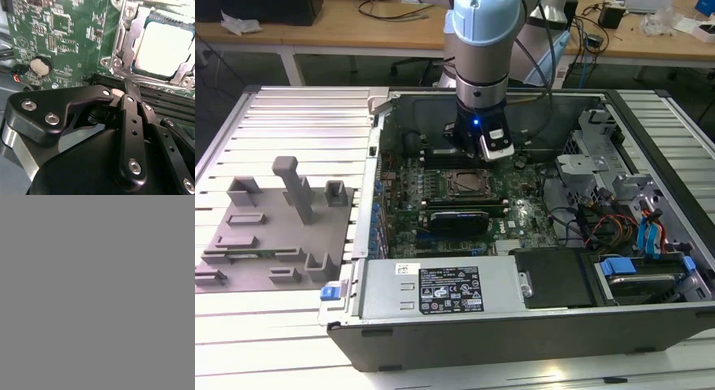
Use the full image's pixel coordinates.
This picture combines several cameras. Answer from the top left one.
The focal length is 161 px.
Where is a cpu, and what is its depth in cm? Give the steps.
Pixel: (163, 48)
Endpoints: (155, 73), (171, 25)
Size in pixels = √((171 − 155)² + (73 − 25)²) = 51 px
Physical size ≈ 4.4 cm
Distance = focal length × physical size / size in pixels = 161 × 4.4 / 51 = 13.9 cm
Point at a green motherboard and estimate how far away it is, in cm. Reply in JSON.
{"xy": [66, 36], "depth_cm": 15.2}
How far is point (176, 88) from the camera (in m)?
0.170
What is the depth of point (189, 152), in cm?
10.0
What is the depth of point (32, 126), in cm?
6.4
